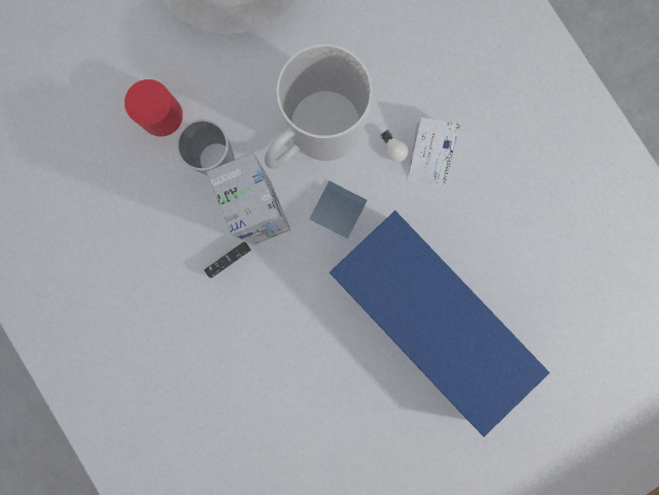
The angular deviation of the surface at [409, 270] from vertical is 90 degrees.
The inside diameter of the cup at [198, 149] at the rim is 4.7cm.
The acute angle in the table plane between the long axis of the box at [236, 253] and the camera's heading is 57 degrees.
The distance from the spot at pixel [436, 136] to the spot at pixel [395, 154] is 4.6cm.
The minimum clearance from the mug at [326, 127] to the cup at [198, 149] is 3.8cm.
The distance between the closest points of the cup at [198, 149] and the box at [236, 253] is 7.6cm.
